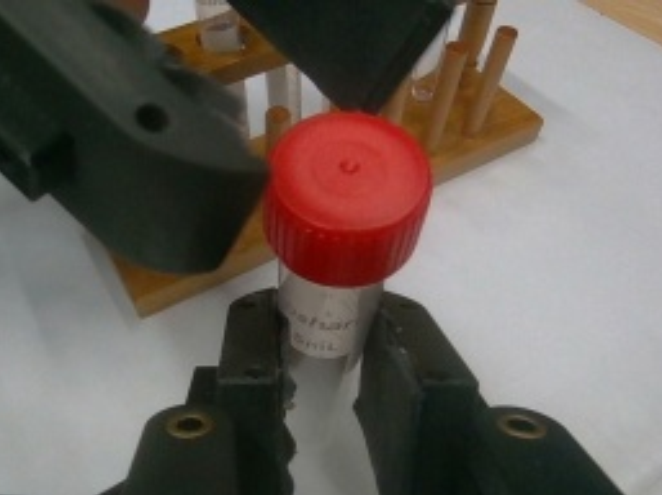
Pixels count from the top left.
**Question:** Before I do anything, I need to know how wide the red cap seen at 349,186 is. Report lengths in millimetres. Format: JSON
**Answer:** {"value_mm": 15}

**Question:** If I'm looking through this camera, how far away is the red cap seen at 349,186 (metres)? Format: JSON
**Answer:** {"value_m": 0.053}

